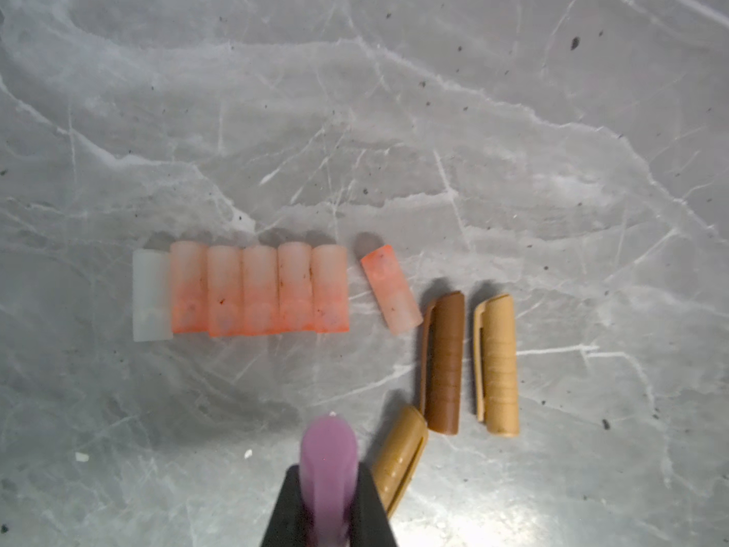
| sensor-to-point 594,531 distance | 164 millimeters |
| point 378,507 distance to camera | 76 millimeters |
| point 516,542 ↔ point 378,130 distance | 190 millimeters |
| point 378,130 camera range | 175 millimeters |
